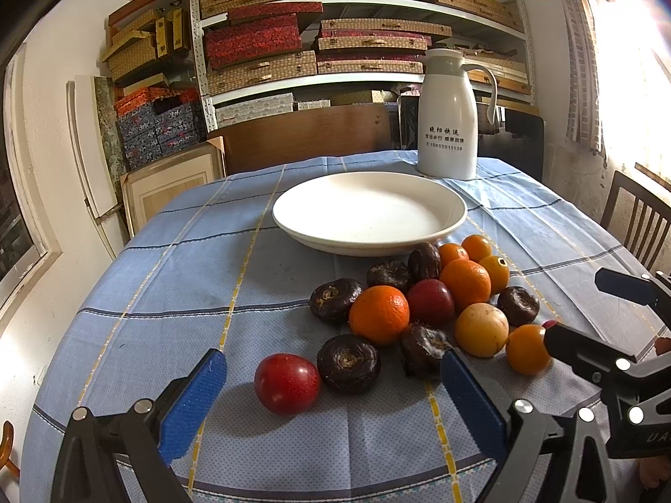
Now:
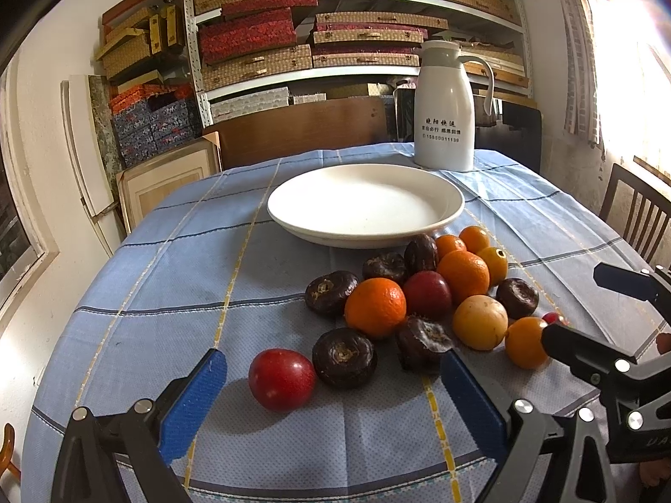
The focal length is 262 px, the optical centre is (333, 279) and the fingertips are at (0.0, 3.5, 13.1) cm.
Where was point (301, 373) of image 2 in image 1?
[307, 377]
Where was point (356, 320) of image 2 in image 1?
[360, 327]
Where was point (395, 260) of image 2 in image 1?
[398, 268]
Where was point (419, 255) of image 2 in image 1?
[423, 263]
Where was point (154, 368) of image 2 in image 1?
[157, 370]
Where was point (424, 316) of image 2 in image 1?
[427, 323]
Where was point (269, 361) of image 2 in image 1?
[275, 366]
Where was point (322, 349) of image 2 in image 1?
[327, 354]
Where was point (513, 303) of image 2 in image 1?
[514, 311]
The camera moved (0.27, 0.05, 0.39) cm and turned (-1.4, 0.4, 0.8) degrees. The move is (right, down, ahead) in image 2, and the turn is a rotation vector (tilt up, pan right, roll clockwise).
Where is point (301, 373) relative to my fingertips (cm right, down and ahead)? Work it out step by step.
Match in image 1: (307, 377)
Lens distortion: small
Corrected for the turn = (307, 377) rotated by (1.4, -0.4, -0.8) degrees = (307, 370)
Shift in x = 307 - 301 = 6 px, too small to triangulate
Estimated depth: about 14.2 cm
Right of the camera: about -1.8 cm
Down from the camera: about 5.4 cm
Offset = (right, down, depth) - fingertips = (-1.8, 5.4, 14.2) - (0.0, 3.5, 13.1) = (-1.8, 1.9, 1.1) cm
Would the fingertips close on that exact spot? no
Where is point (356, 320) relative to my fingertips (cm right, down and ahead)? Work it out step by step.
Match in image 1: (360, 327)
Lens distortion: small
Corrected for the turn = (360, 327) rotated by (1.4, -0.4, -0.8) degrees = (359, 320)
Shift in x = 359 - 356 = 3 px, too small to triangulate
Estimated depth: about 17.3 cm
Right of the camera = (x - centre x) * depth / focal length = (356 - 333) * 17.3 / 262 = 1.5 cm
Down from the camera = (y - centre y) * depth / focal length = (320 - 279) * 17.3 / 262 = 2.7 cm
Offset = (right, down, depth) - fingertips = (1.5, 2.7, 17.3) - (0.0, 3.5, 13.1) = (1.5, -0.8, 4.2) cm
Would the fingertips close on that exact spot? no
